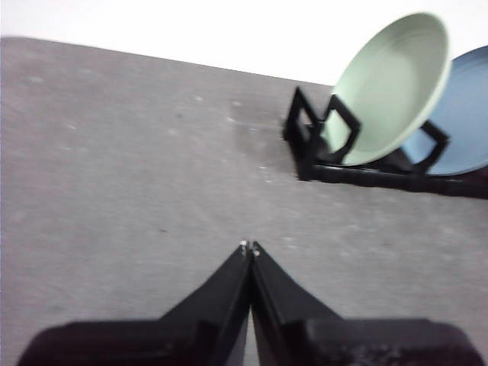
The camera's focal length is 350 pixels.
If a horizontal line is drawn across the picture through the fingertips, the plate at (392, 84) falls above it.
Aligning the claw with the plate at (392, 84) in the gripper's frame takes 188 mm right and 34 mm up.
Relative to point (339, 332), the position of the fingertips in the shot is higher.
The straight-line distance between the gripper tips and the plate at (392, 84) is 408 mm.
